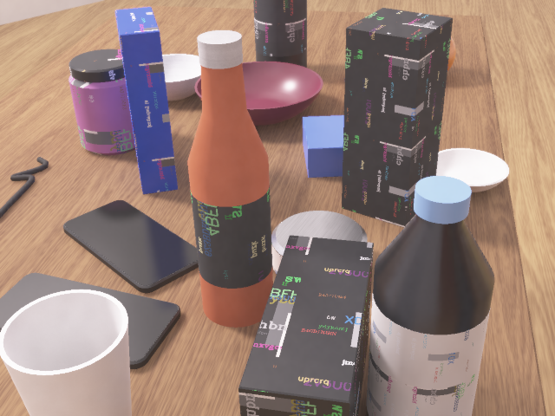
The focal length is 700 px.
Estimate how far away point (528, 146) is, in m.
2.517
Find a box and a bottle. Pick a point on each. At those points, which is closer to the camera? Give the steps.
Box: pixel (392, 110), depth: about 62.9 cm
Bottle: pixel (429, 309), depth: about 38.2 cm
Depths: 38.2 < 62.9
Closer to the camera: bottle
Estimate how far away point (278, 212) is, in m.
0.712
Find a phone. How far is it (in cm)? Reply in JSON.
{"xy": [133, 245], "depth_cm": 65.4}
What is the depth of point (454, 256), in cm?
38.0
